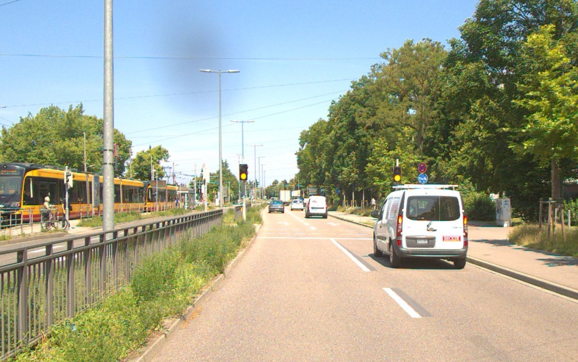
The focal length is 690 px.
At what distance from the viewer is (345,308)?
9591 millimetres

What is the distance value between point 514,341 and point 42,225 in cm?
3591

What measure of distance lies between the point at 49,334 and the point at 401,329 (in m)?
3.83

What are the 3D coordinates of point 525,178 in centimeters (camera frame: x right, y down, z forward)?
(1229, -14, 3516)

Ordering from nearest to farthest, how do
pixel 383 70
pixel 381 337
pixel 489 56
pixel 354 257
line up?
pixel 381 337 → pixel 354 257 → pixel 489 56 → pixel 383 70

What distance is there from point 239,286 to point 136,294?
12.0ft

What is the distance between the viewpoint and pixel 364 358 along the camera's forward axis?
258 inches

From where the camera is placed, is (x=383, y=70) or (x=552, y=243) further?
(x=383, y=70)

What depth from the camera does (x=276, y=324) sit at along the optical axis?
840cm

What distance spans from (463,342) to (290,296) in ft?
13.2

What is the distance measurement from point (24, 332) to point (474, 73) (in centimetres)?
3031

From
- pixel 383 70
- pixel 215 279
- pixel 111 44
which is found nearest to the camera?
pixel 111 44

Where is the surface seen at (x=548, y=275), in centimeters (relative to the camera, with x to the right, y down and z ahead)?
(502, 173, 1303)

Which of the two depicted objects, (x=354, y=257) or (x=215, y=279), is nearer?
(x=215, y=279)

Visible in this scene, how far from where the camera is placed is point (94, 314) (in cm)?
757

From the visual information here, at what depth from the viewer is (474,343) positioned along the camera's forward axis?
287 inches

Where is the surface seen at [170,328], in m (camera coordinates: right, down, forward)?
(-1.31, 1.56, 7.67)

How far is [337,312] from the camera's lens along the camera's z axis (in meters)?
9.26

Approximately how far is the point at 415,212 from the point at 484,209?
28.6 m

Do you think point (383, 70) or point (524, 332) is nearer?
point (524, 332)

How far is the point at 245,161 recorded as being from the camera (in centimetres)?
3317

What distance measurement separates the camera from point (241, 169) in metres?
32.8

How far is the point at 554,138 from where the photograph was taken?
20.4 m
